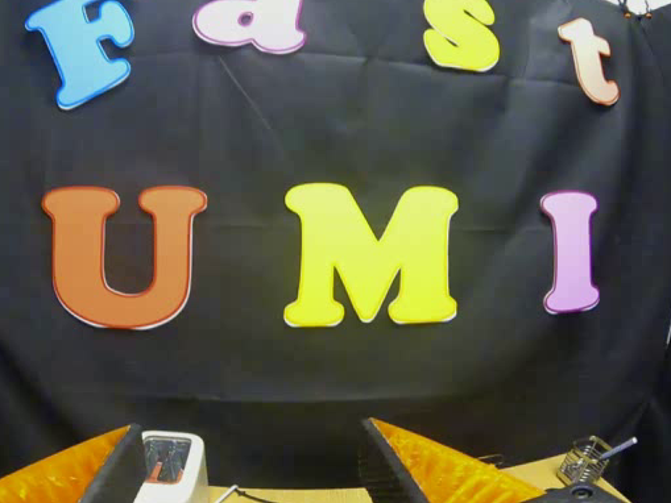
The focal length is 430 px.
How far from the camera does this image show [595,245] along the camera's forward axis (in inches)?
32.92

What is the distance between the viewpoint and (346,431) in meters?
0.752

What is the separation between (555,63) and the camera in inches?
33.36

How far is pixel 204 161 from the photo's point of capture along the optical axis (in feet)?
2.329

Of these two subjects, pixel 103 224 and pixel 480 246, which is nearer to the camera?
pixel 103 224

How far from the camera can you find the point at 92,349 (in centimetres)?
66.2

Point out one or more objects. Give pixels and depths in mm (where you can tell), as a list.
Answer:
- white toaster (166, 494): 420 mm
- wire utensil rack (585, 457)

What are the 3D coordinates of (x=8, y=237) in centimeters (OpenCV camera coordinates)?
(-60.4, -3.0, 61.5)

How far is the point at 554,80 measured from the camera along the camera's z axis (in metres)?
0.845

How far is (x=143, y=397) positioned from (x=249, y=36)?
0.828 metres

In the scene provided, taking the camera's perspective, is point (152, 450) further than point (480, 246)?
No

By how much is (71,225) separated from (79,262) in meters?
0.079

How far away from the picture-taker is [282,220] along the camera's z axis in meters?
0.736

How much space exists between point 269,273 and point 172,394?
1.041 ft

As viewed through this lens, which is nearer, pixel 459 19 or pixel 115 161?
pixel 115 161

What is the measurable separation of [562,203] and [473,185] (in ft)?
0.746

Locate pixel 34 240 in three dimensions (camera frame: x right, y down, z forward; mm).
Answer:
(-547, -24, 631)

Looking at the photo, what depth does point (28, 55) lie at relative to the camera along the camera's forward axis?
1.989 feet
